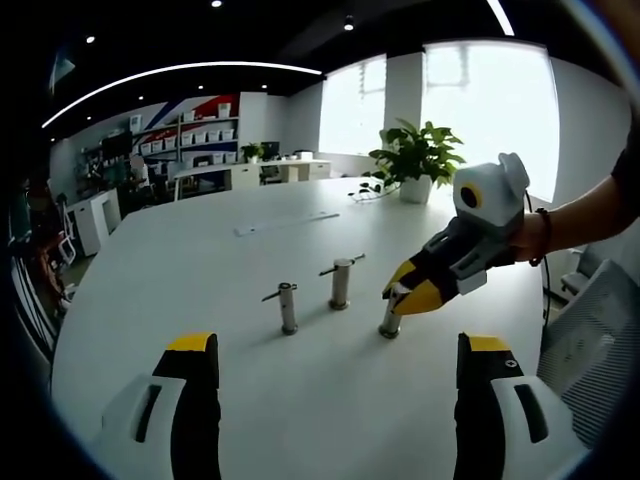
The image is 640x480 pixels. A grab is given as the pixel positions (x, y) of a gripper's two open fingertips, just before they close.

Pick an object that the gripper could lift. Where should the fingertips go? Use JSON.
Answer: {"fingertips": [[273, 303], [299, 317]]}

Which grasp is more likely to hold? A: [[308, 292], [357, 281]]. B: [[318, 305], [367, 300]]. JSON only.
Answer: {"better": "A", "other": "misses"}

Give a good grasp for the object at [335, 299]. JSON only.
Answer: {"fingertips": [[313, 285], [357, 281]]}

